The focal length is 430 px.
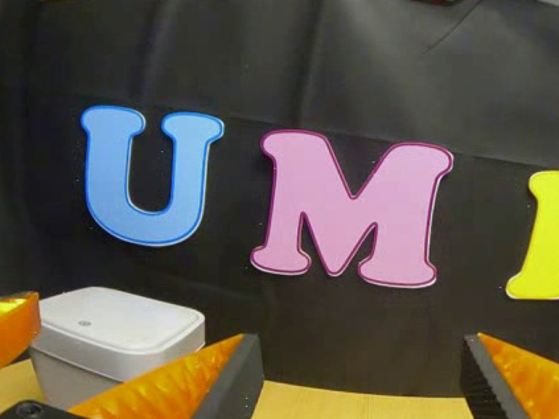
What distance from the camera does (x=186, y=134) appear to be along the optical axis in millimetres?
856

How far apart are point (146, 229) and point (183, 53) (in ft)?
1.43

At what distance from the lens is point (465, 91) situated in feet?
2.56

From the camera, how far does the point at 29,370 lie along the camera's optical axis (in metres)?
0.83

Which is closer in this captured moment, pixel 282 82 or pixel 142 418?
pixel 142 418

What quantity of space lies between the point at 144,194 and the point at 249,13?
1.629ft

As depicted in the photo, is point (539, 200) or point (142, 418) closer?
point (142, 418)

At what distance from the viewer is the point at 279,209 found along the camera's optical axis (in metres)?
0.86

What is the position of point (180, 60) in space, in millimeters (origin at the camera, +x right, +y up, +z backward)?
(-224, 354, -844)

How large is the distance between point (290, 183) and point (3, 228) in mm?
766

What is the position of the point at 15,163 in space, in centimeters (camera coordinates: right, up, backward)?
(-69.1, 10.7, -93.5)

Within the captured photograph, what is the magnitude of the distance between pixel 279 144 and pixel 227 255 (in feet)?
0.94

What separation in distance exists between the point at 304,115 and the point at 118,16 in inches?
20.59

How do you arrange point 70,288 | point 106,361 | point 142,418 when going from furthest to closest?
point 70,288 → point 106,361 → point 142,418

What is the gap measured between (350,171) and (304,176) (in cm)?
9.2

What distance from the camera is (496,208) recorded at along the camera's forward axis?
0.79m

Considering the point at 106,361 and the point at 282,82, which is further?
the point at 282,82

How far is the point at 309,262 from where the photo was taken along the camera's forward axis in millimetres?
866

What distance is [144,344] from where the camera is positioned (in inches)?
19.43

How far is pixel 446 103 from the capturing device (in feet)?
2.58

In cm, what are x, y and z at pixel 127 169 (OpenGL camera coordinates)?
(-33.7, 8.9, -88.8)

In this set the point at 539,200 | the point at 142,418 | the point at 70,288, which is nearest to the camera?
the point at 142,418

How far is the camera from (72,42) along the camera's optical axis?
0.86 m
